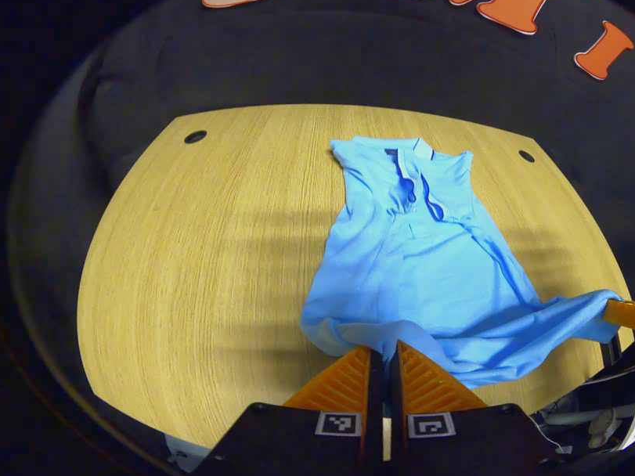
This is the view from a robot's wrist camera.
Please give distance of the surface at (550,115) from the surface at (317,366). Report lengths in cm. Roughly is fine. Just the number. 91
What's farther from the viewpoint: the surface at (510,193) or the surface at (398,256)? surface at (510,193)
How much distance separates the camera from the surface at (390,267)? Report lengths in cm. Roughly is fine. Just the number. 30
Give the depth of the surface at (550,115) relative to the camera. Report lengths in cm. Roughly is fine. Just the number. 42
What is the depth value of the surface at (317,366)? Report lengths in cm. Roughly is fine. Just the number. 24
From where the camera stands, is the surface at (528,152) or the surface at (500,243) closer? surface at (500,243)
